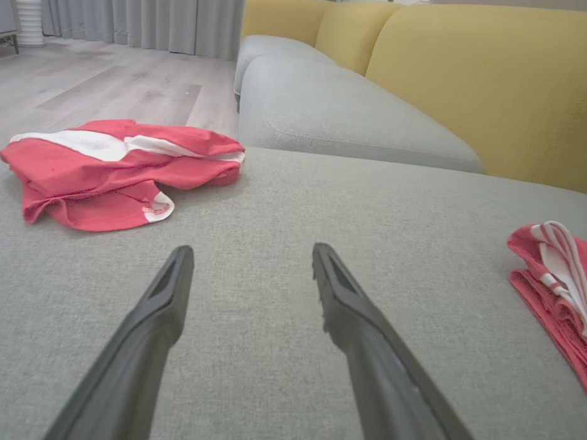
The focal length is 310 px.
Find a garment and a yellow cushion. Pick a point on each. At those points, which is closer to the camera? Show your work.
Garment: pixel (90, 168), depth: about 26.1 cm
Yellow cushion: pixel (529, 77), depth: about 67.8 cm
Compare the depths: 26.1 < 67.8
Closer to the camera: garment
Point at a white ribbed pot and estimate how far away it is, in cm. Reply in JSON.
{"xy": [28, 7], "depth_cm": 247.5}
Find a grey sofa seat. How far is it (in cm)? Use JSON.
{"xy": [316, 110], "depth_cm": 73.7}
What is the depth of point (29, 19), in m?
2.531
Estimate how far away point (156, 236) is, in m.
0.259
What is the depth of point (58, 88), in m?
1.778
